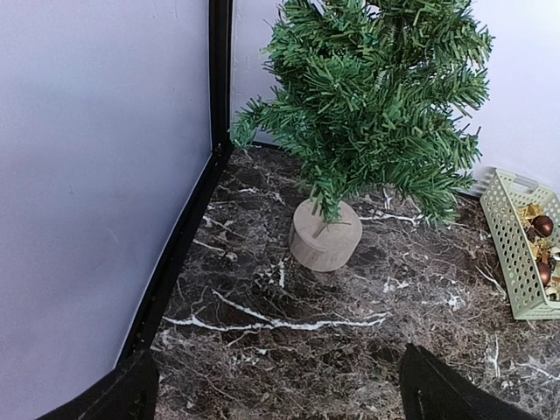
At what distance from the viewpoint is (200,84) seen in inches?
17.47

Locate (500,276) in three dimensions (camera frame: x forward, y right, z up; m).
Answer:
(0.414, 0.402, -0.115)

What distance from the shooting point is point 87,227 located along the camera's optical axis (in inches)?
9.65

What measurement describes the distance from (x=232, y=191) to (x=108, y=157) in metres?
0.24

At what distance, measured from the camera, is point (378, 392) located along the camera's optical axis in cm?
29.7

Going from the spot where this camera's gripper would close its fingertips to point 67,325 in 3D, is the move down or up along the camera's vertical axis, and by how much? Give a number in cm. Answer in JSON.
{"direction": "down", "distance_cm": 5.4}

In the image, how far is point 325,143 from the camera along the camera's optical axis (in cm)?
28.0

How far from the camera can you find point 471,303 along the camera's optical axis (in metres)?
0.38

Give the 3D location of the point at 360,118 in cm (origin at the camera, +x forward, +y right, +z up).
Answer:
(19.6, 6.1, 6.4)

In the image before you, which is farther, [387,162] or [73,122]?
[387,162]

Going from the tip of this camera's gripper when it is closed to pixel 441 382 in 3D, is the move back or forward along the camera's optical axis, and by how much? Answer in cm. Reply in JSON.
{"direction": "back", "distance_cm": 2.8}

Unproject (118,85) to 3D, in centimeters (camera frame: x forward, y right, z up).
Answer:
(24.1, -14.5, 11.9)

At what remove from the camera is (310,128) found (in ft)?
0.92

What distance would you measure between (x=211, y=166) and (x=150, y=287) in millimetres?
258

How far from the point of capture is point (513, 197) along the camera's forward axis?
515 mm

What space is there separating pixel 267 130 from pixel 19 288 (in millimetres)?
252

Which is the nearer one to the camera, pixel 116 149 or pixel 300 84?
pixel 300 84

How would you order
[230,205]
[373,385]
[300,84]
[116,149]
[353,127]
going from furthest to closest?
[230,205] → [373,385] → [116,149] → [300,84] → [353,127]

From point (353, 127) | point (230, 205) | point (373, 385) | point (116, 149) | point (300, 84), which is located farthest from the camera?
point (230, 205)

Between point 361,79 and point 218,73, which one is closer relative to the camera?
point 361,79

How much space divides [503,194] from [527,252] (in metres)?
0.13

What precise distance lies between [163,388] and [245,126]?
0.29 meters

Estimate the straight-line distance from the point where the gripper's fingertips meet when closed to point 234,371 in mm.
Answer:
251

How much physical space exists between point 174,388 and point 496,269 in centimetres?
53.5

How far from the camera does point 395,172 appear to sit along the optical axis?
0.25m

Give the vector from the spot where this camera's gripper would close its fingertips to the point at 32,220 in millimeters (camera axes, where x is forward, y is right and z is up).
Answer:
(78, -177, 47)

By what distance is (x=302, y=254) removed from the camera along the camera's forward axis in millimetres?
389
